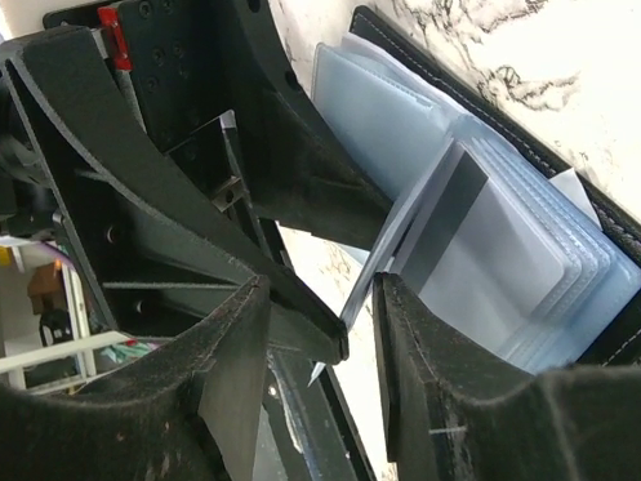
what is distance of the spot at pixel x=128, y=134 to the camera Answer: about 0.142 m
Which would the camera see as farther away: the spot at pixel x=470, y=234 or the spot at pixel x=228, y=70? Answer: the spot at pixel x=228, y=70
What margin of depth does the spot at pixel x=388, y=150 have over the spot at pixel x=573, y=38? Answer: about 0.063 m
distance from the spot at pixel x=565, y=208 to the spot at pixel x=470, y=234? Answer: about 0.033 m
